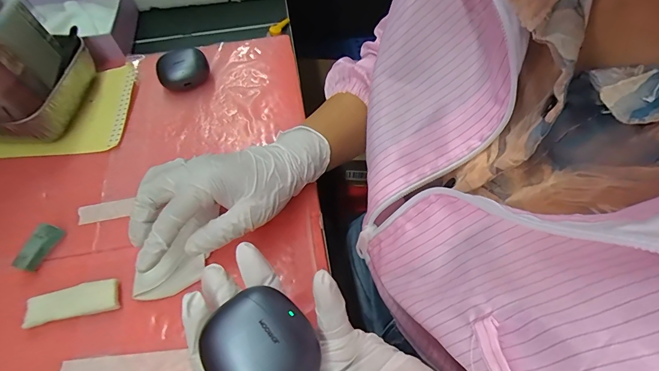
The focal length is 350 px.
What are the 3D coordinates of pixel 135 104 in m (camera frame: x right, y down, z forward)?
(-0.216, -0.090, 0.391)

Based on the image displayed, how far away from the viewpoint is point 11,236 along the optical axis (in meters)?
0.323

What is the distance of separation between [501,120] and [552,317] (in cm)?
10.8

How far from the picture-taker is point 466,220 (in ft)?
0.599

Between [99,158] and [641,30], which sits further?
[99,158]

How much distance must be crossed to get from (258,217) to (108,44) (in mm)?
334

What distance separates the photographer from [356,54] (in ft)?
5.021

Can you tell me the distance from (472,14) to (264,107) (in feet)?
0.797

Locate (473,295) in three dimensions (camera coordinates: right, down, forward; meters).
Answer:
(0.068, 0.051, 0.164)

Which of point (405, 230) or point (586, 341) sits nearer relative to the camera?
point (586, 341)

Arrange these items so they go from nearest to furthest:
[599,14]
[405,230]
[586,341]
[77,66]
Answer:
[586,341] < [599,14] < [405,230] < [77,66]

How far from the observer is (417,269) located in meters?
0.201

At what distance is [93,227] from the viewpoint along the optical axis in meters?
0.320

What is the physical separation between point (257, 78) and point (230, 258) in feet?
0.727

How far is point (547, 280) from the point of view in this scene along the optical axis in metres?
0.143

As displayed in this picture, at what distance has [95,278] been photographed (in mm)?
291

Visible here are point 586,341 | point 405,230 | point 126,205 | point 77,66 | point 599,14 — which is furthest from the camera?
point 77,66

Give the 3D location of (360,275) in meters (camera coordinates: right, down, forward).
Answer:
(0.038, 0.111, 0.432)

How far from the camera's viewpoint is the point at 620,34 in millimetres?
142

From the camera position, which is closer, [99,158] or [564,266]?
[564,266]

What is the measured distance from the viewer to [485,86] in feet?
0.691

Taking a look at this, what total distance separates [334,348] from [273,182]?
13.4 centimetres

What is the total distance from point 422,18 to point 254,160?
158mm
